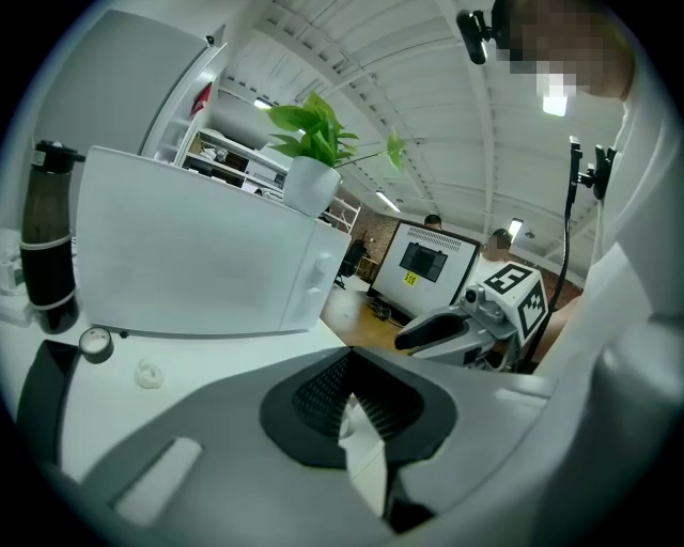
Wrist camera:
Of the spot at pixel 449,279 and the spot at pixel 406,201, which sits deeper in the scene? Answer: the spot at pixel 406,201
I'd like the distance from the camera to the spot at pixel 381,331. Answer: around 60.2 cm
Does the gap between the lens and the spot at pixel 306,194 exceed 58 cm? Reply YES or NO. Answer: NO
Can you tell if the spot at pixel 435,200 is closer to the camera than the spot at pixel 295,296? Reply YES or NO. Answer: NO
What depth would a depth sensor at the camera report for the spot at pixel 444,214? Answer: around 416.0 cm
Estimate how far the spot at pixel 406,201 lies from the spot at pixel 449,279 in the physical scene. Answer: around 438.5 cm
